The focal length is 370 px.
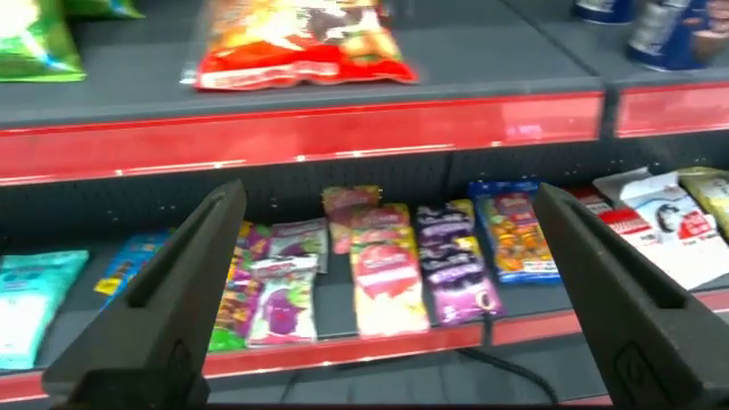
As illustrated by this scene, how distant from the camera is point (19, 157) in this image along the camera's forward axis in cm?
28.3

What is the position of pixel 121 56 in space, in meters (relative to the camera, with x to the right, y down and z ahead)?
(-0.233, -0.151, 0.359)

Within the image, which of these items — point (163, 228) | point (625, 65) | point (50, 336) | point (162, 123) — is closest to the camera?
point (162, 123)

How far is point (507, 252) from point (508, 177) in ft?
0.658

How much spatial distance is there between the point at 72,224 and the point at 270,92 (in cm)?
68.7

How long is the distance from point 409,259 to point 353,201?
0.184 meters

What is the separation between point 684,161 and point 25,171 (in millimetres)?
1136

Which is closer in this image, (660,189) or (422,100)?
(422,100)

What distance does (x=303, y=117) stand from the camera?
285 mm

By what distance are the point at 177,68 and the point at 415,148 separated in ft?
0.738

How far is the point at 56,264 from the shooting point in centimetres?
68.5

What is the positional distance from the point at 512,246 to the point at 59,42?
668 millimetres

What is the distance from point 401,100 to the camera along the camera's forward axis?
29.4 cm

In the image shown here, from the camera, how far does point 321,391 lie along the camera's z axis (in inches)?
35.44

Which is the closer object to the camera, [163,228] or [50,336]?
[50,336]

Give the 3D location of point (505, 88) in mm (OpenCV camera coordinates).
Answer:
(115, -101, 305)

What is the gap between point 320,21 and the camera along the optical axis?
29.1 cm

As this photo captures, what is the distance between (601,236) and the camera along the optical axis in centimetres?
9.9

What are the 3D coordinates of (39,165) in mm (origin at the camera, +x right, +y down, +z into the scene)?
(-248, -36, 286)

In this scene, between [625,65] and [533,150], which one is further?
[533,150]

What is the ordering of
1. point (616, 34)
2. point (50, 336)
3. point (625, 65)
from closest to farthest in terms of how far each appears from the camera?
point (625, 65), point (616, 34), point (50, 336)

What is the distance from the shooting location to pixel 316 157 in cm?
29.4

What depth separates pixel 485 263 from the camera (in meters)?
0.677
